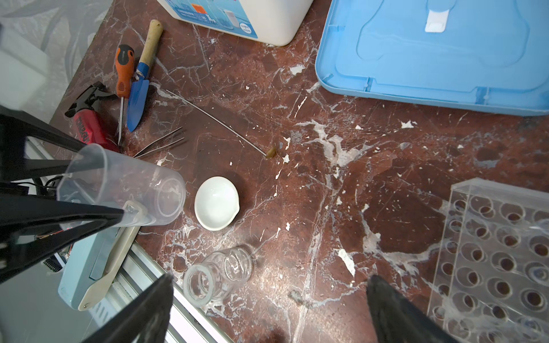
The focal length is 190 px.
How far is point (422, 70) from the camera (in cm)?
21.8
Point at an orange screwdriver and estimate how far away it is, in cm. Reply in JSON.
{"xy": [124, 53], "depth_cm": 38.1}
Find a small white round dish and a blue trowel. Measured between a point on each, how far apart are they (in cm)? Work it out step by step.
Small white round dish: pixel (216, 200), depth ≈ 26.8 cm
Blue trowel: pixel (139, 86), depth ≈ 37.0 cm
Difference across the image ≈ 25.8 cm
Depth difference = 37.0 − 26.8 = 10.2 cm
Straight-line distance = √(difference across the image² + depth difference²) = √(25.8² + 10.2²) = 27.7 cm
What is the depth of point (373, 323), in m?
0.088
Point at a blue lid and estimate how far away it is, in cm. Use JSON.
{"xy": [475, 65], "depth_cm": 20.2}
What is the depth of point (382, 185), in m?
0.216
